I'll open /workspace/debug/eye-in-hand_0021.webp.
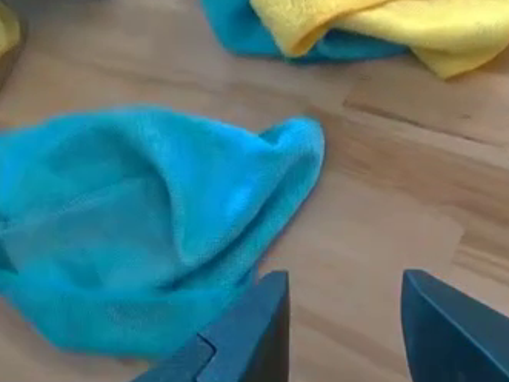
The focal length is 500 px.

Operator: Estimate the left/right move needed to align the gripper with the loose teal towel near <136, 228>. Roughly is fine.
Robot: Left by 11 cm.
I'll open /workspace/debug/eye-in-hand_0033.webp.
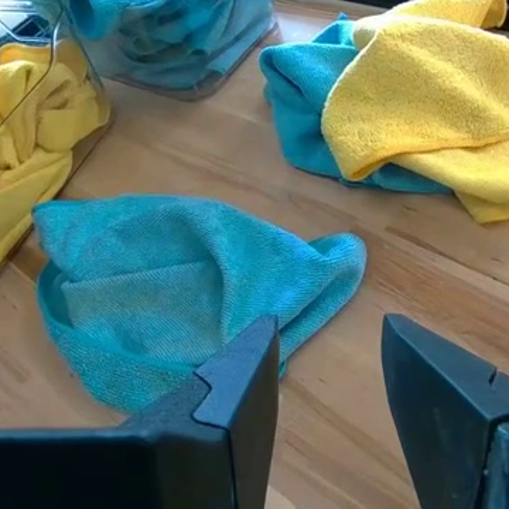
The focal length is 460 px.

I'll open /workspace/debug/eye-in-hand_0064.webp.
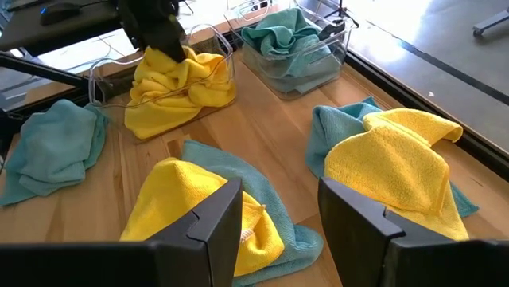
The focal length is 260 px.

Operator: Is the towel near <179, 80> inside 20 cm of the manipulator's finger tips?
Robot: No.
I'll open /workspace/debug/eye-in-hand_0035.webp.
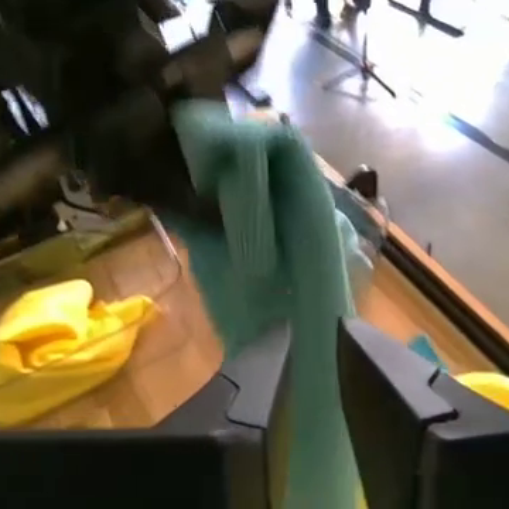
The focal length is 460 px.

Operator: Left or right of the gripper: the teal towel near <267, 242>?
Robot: Left.
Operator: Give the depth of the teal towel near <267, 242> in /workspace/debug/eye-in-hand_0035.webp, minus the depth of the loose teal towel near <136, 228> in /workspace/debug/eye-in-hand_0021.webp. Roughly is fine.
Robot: -16 cm.
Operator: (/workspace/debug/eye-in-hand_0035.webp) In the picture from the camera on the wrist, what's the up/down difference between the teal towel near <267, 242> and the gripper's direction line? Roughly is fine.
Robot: Up by 1 cm.
